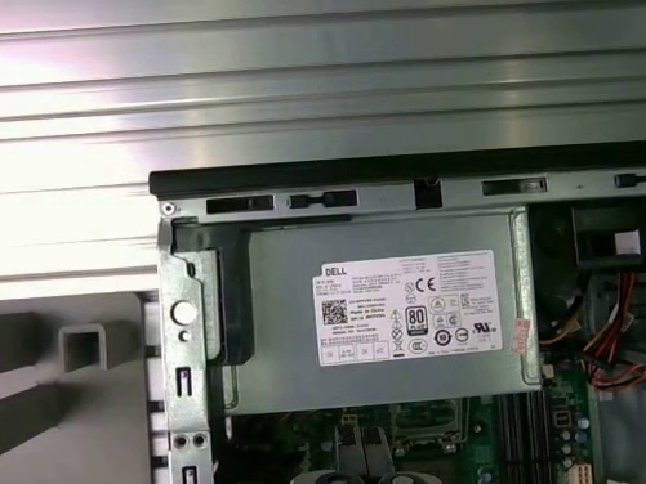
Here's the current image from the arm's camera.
Give me the depth of the spot at pixel x=281, y=343. Answer in a sentence. -> The spot at pixel x=281, y=343 sits about 21.2 centimeters away.
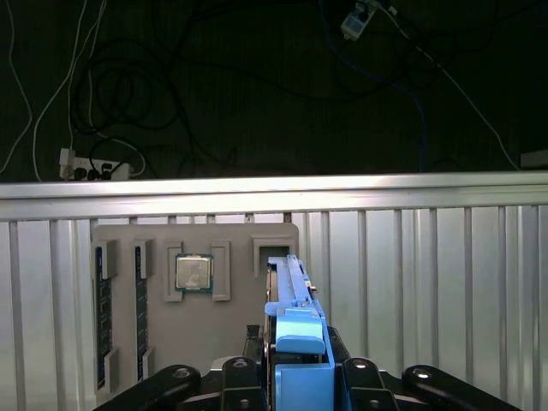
Give me the depth of the spot at pixel x=156, y=255. Answer in a sentence. -> The spot at pixel x=156, y=255 sits about 33.6 centimeters away.
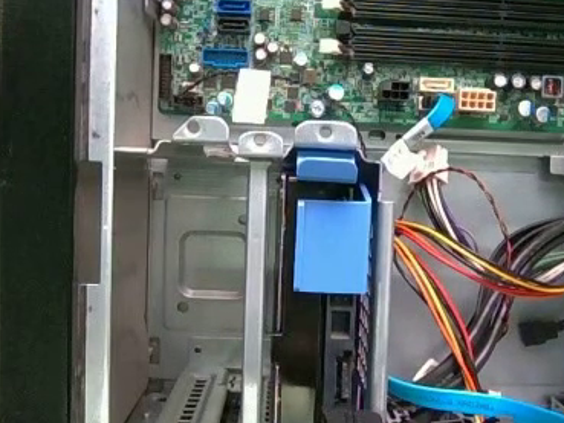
Give me the depth of the spot at pixel x=558, y=150. Answer in a sentence. -> The spot at pixel x=558, y=150 sits about 31.3 centimeters away.
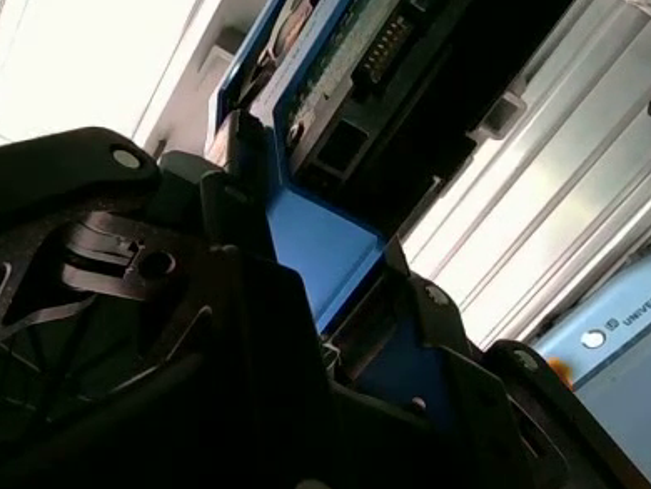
Give me the depth of the spot at pixel x=307, y=191. Answer in a sentence. -> The spot at pixel x=307, y=191 sits about 13.2 centimeters away.
